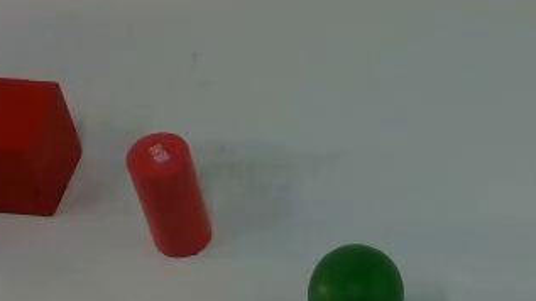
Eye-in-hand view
Operator: quick q: the green ball or the red cube at 4,142, which is smaller in real life? Return JSON.
Robot: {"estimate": "green ball"}
Operator: Which is it in the photo: is the red cube at 4,142 to the left or to the right of the red cylinder? Return JSON.
Robot: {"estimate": "left"}
Operator: Direction check: does moving the red cube at 4,142 to the green ball mean going left or right in the image? Return JSON.
Robot: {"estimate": "right"}
Operator: In this gripper camera view, is the red cylinder too wide to fit between fingers that open to 40 millimetres? Return JSON.
Robot: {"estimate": false}
